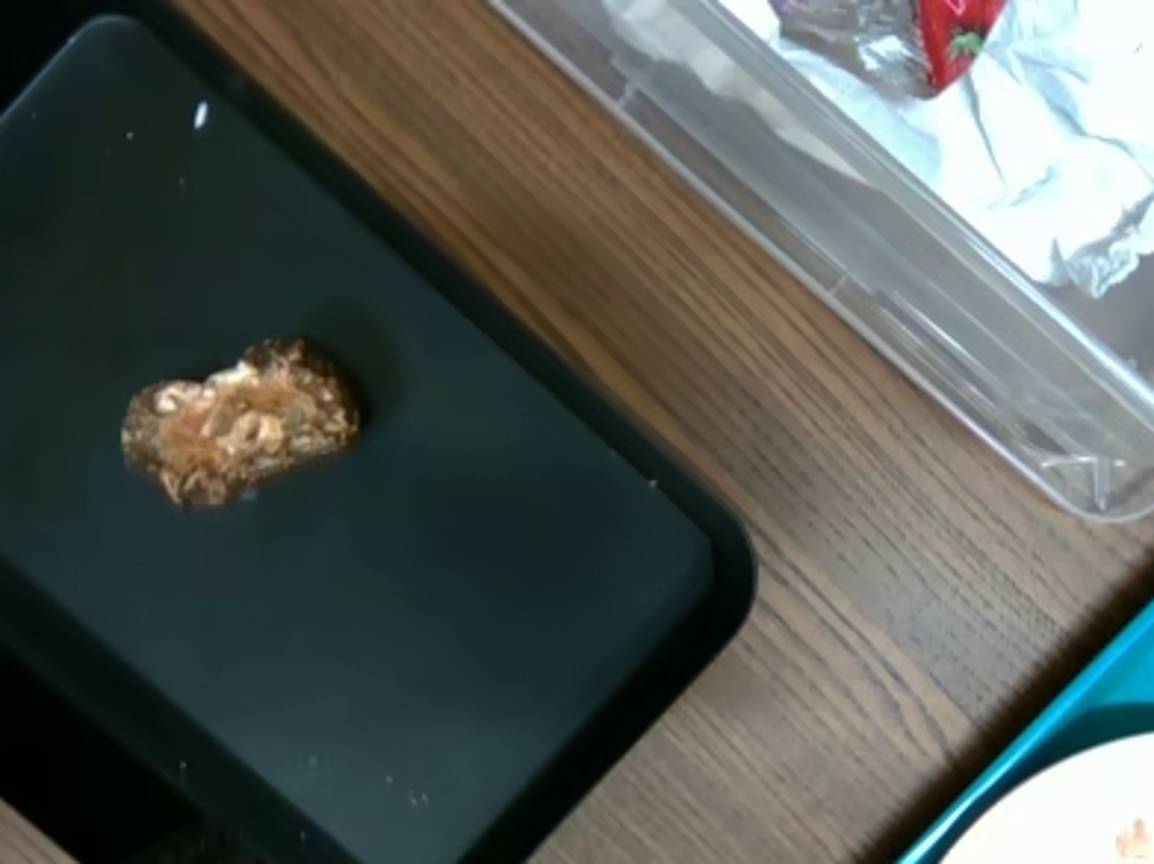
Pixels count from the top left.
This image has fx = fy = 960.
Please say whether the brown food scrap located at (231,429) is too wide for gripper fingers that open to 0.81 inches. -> Yes.
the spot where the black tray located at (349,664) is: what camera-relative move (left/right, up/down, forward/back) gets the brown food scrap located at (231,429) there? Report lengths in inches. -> 1.0 inches to the right, 2.8 inches down, 0.9 inches forward.
